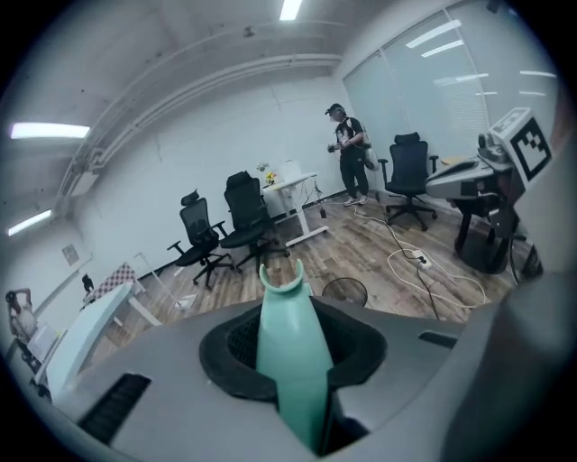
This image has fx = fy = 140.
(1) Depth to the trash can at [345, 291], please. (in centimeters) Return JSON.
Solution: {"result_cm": 90.2}
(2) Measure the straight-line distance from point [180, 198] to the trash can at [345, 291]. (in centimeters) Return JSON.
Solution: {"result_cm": 303.3}
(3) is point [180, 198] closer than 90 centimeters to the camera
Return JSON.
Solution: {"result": false}
